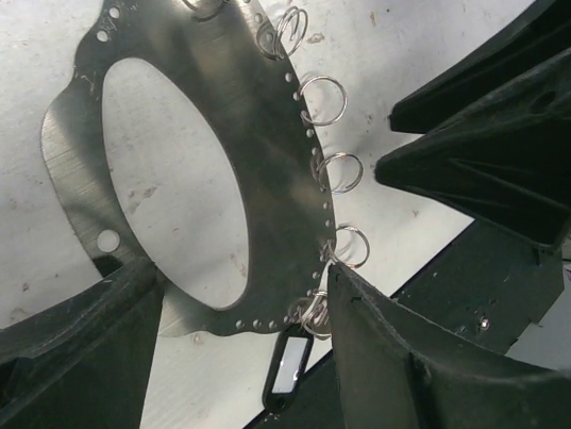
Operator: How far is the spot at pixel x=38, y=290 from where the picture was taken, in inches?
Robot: 6.2 inches
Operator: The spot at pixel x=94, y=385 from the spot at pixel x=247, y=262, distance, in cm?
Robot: 12.7 centimetres
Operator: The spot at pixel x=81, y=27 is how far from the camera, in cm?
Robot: 15.6 centimetres
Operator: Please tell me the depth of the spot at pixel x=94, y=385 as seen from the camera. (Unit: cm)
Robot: 9.0 centimetres
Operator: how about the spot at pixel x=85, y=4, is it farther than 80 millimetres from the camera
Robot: Yes
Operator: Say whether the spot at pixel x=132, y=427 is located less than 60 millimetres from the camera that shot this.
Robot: No
